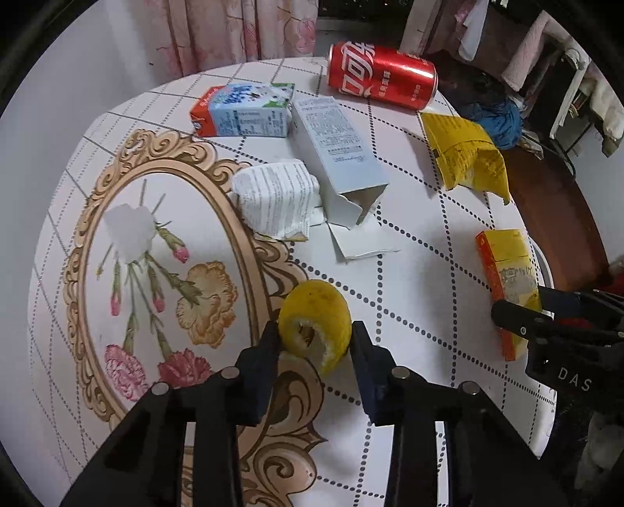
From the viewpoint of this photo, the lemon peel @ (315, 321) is 10 centimeters away.
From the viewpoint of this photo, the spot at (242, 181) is 12 centimeters away.
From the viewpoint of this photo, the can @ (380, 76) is 17 centimeters away.
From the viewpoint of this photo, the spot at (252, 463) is 10 centimeters away.
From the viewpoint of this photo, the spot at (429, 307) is 14 centimeters away.
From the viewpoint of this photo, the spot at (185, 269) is 14 centimeters away.
